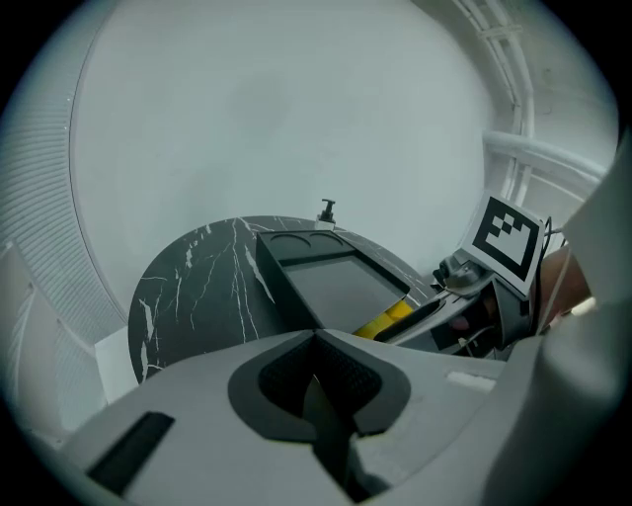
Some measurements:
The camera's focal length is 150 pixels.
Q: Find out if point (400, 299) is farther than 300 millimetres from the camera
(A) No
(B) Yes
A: A
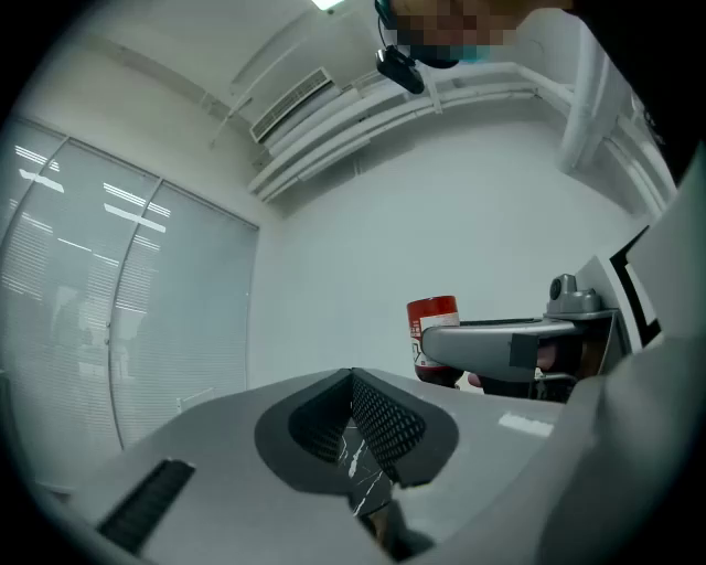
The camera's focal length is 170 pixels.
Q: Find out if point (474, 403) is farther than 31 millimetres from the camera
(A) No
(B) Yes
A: B
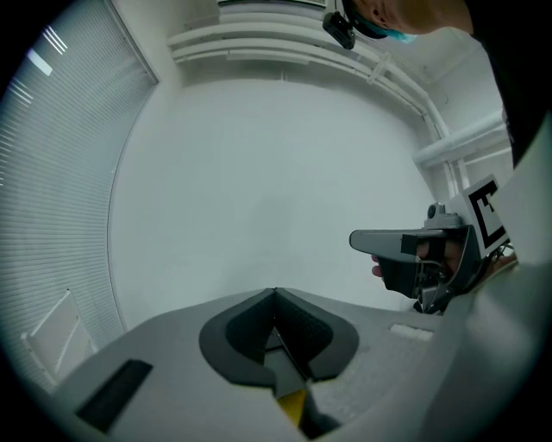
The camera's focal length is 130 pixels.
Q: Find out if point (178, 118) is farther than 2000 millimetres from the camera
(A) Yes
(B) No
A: B
